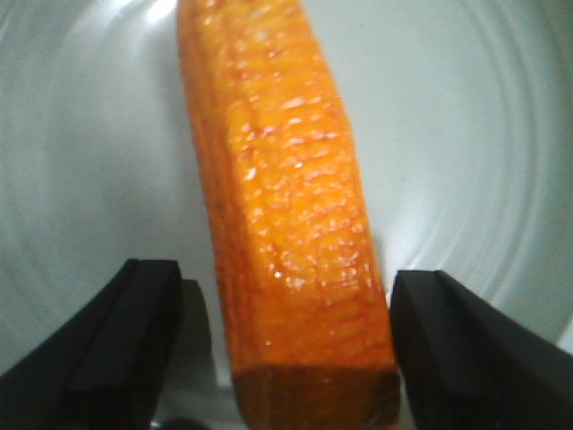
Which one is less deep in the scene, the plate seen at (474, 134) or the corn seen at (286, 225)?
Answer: the corn
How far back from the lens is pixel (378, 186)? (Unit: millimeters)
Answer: roughly 143 millimeters
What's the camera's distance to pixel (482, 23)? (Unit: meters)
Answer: roughly 0.143 meters
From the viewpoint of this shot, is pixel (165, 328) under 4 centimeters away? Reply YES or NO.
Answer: NO
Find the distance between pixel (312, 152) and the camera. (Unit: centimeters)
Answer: roughly 10.2 centimeters
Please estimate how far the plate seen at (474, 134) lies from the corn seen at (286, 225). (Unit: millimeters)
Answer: roughly 82 millimeters
